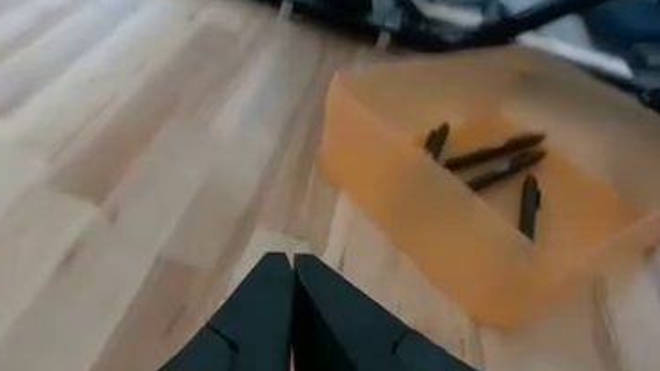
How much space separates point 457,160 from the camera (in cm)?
47.7

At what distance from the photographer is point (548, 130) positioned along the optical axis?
1.819 ft

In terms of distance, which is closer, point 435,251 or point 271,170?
point 435,251

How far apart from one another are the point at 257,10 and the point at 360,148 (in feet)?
0.98

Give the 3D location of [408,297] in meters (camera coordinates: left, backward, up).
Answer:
(-0.044, -0.351, -0.065)

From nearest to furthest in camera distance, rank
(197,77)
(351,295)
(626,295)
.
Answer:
(351,295) < (626,295) < (197,77)

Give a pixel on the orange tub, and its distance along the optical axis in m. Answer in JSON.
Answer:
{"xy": [480, 277], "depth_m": 0.341}

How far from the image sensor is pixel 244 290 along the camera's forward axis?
3.45 inches

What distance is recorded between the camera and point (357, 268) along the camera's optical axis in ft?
1.17

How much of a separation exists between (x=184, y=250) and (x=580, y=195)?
334 millimetres

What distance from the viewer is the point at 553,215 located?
18.45 inches

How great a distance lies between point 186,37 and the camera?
520mm

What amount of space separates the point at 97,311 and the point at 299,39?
0.38 meters

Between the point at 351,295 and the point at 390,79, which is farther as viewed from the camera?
the point at 390,79

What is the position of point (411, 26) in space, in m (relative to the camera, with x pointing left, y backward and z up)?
(-0.083, -0.629, 0.166)

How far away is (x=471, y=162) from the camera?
1.595ft

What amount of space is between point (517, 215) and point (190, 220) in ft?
0.81

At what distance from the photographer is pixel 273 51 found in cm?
54.7
